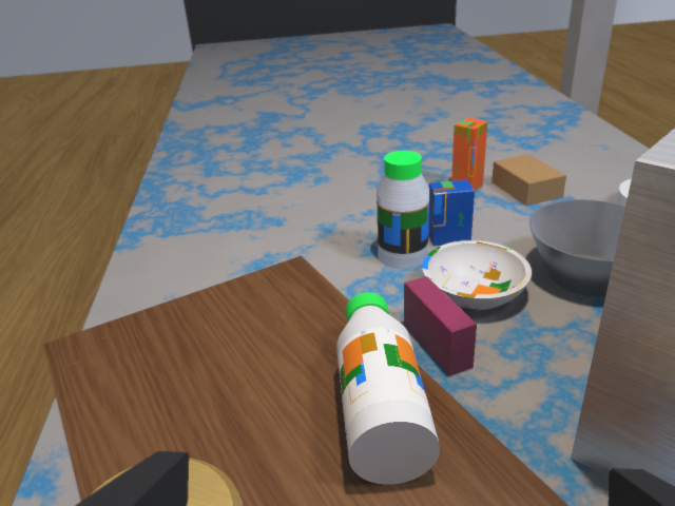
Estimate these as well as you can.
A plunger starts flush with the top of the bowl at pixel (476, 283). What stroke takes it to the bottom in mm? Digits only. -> 22
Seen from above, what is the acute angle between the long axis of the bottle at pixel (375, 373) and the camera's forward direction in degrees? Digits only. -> 2
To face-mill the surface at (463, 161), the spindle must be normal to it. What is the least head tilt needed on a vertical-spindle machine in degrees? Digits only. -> 90
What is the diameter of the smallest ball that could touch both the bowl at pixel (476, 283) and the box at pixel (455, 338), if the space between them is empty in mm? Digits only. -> 10
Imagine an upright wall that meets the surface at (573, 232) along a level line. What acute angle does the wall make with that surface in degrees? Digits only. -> 25
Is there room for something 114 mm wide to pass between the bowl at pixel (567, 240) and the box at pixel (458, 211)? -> No.
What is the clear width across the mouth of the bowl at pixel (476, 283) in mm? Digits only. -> 74
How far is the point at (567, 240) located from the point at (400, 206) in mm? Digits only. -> 152
